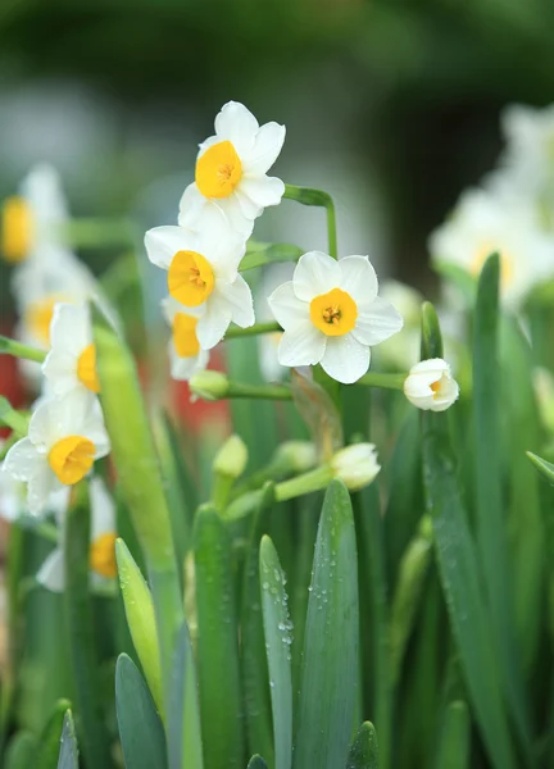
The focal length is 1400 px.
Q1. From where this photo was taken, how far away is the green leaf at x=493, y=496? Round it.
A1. Close to 16 in.

